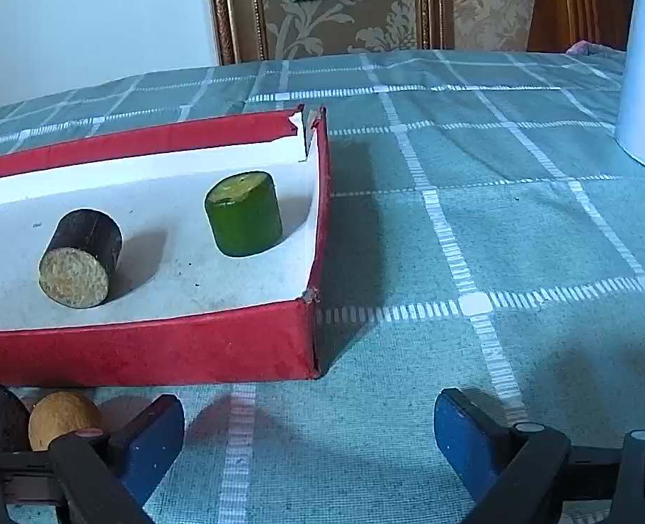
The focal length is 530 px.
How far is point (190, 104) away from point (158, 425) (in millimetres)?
419

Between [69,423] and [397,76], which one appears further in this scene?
[397,76]

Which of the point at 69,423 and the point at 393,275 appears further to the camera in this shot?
the point at 393,275

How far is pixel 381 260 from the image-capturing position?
24.1 centimetres

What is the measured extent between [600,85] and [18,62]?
35.29 inches

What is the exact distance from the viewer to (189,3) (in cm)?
82.1

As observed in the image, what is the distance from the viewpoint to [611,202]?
27.3 cm

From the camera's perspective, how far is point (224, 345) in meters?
0.167

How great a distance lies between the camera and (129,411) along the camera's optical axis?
170mm

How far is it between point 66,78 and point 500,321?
2.905 feet

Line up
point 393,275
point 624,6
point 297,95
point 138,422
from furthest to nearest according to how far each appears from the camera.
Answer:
point 624,6
point 297,95
point 393,275
point 138,422

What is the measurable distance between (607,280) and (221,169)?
0.230m

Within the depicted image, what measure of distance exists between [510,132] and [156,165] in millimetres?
253

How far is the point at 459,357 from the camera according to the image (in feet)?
0.609

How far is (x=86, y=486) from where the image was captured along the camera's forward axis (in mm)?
71

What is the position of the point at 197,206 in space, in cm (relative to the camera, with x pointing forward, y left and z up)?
(29.1, 7.0, 3.1)

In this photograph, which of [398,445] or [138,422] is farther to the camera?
[398,445]

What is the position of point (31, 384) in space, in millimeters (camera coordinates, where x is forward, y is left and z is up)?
(176, 111, -46)

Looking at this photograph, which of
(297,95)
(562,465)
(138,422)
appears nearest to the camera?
(562,465)

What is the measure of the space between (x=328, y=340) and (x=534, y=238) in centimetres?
12.0

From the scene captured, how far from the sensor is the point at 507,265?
0.756 feet

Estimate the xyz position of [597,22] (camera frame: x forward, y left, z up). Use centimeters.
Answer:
(86.6, -54.3, 47.5)

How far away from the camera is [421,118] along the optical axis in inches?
15.59
